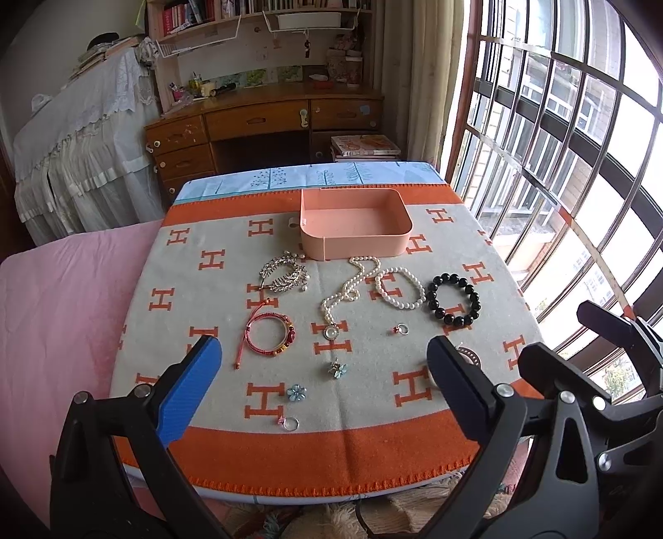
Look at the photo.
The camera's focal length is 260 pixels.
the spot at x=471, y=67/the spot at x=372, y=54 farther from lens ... the spot at x=372, y=54
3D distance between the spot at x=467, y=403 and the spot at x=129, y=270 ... 754 millimeters
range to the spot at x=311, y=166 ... 611 millimeters
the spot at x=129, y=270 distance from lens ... 546 millimeters
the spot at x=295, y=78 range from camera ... 1320 millimeters
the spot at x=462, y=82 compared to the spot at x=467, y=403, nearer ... the spot at x=467, y=403
